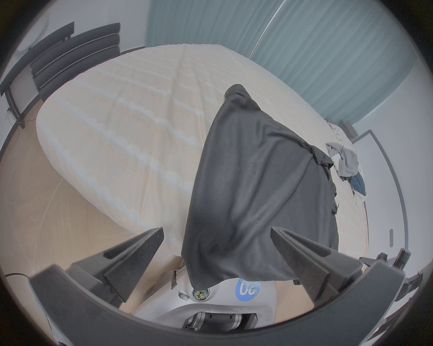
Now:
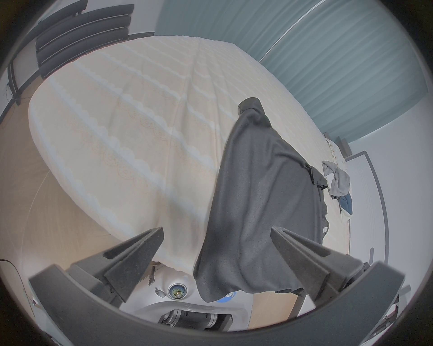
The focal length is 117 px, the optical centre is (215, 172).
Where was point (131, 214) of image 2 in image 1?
[123, 189]
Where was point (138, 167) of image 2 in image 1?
[130, 150]
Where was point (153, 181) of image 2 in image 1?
[142, 160]
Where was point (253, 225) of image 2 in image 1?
[246, 199]
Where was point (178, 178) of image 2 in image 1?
[165, 156]
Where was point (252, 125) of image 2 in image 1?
[239, 108]
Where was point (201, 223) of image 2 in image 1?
[189, 196]
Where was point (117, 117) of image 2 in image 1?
[113, 115]
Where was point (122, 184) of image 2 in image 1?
[116, 165]
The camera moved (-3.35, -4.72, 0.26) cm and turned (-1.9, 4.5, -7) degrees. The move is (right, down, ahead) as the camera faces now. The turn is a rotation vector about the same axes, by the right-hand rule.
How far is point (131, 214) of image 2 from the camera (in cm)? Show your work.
Match in image 1: (123, 189)
Lens distortion: too large to triangulate
Depth ~ 11.7 cm
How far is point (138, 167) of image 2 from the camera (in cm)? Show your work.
Match in image 1: (130, 150)
Lens distortion: too large to triangulate
Depth ~ 13.6 cm
